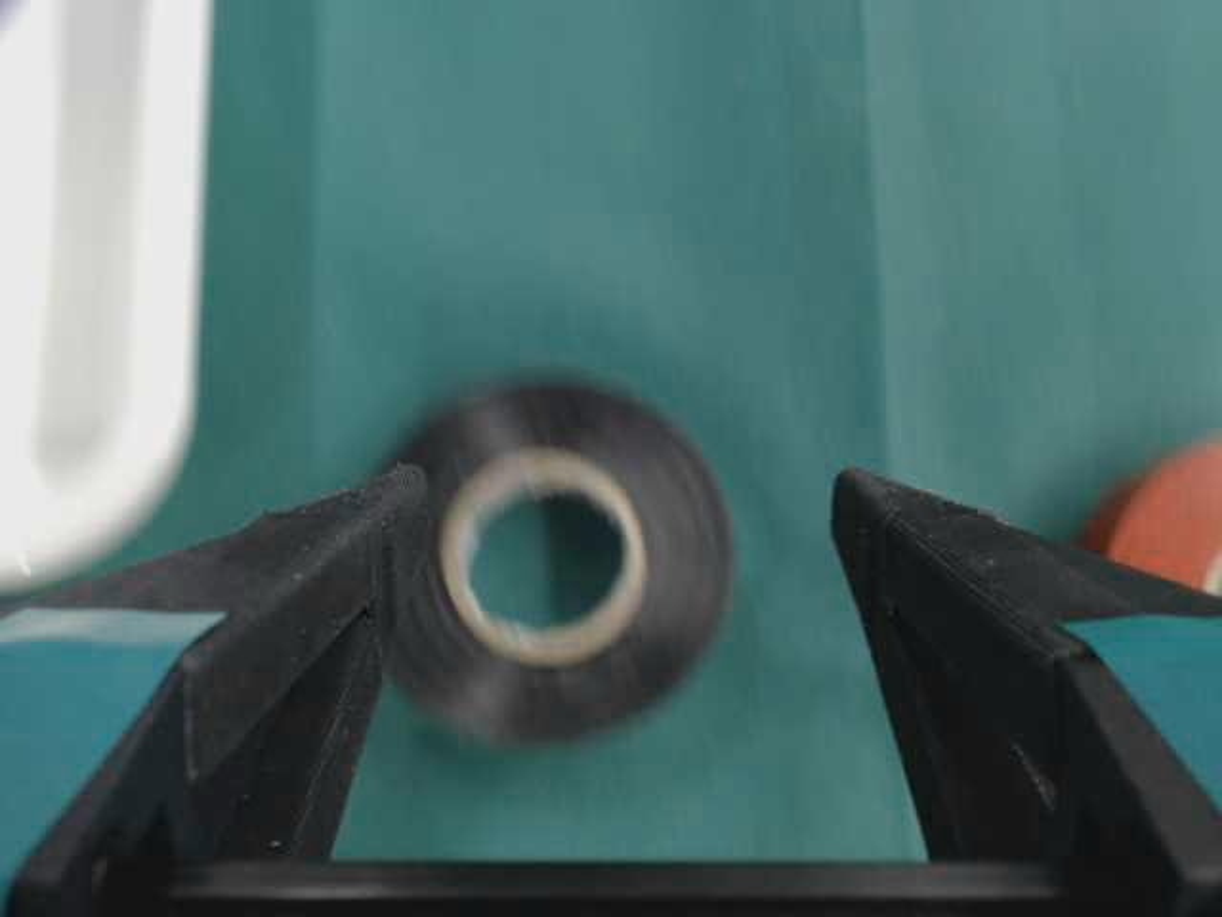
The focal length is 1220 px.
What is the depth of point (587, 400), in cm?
22.6
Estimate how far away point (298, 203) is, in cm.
24.8
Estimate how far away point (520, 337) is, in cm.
24.5
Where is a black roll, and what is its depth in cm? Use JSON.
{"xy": [506, 682], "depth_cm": 21.7}
